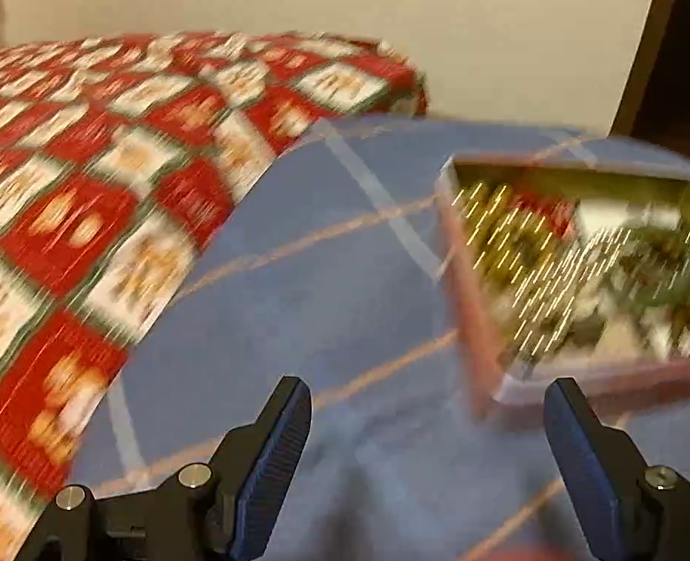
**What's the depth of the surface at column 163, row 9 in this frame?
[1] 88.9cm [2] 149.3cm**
2

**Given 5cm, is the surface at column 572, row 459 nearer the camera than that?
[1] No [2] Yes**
1

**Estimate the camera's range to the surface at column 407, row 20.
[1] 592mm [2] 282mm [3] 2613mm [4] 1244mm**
4

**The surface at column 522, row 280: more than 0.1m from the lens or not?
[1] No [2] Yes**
2

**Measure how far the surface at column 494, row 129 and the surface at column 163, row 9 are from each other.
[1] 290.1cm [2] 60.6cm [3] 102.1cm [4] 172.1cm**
4

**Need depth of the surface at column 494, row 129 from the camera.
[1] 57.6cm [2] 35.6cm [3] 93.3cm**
2

